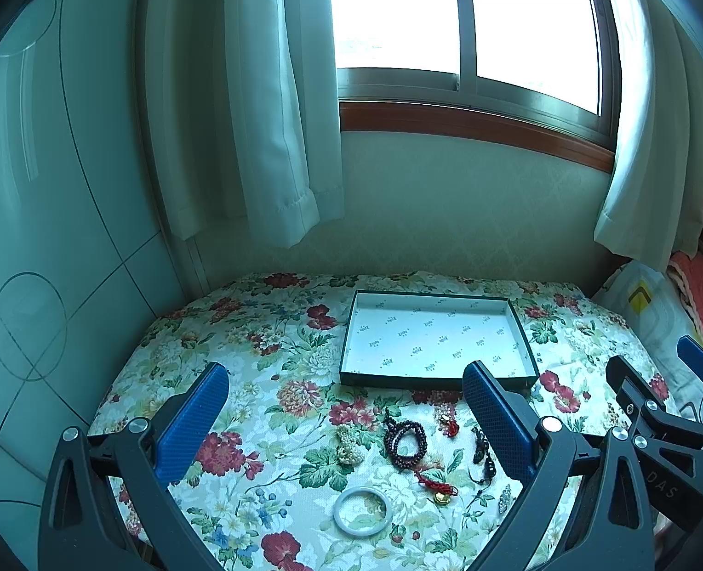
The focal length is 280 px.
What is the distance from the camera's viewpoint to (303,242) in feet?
2.431

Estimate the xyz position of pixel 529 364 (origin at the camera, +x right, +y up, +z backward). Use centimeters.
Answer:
(31.0, -13.6, -41.0)

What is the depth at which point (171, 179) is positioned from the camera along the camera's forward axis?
50.0 cm

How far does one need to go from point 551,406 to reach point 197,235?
3.108 ft

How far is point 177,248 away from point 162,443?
2.705ft

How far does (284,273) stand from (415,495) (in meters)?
0.601

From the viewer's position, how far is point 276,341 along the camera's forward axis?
509 millimetres

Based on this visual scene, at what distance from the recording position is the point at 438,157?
59.7 centimetres

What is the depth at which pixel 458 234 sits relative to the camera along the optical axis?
27.61 inches

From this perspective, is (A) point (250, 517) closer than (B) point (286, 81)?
Yes

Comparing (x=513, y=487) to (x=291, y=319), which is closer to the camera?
(x=513, y=487)

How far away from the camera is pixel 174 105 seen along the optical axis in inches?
16.33

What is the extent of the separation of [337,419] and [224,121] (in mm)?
616

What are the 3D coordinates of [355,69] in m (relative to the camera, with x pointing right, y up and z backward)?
(0.014, 0.579, -0.596)

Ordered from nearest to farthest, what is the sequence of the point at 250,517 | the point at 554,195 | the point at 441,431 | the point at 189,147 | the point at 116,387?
1. the point at 250,517
2. the point at 441,431
3. the point at 116,387
4. the point at 189,147
5. the point at 554,195

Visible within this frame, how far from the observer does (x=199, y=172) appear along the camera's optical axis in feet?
1.772

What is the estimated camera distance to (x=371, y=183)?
647 mm

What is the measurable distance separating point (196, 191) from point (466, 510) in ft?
2.519

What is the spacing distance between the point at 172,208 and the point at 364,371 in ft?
1.789

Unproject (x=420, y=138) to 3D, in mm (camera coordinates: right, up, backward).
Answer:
(161, 336, -576)

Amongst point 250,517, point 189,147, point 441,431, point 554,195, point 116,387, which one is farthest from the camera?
point 554,195

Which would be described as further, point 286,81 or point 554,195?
point 554,195

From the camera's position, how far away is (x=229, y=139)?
20.46 inches
